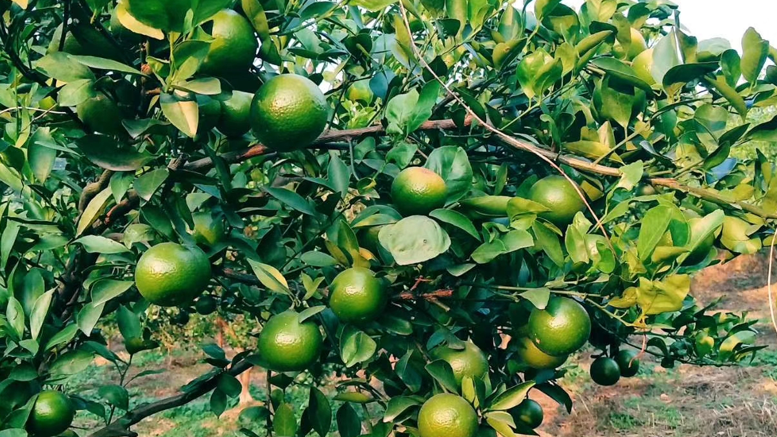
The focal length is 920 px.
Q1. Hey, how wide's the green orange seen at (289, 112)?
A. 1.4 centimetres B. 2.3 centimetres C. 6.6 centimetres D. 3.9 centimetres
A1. C

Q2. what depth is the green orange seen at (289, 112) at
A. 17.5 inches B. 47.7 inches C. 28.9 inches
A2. C

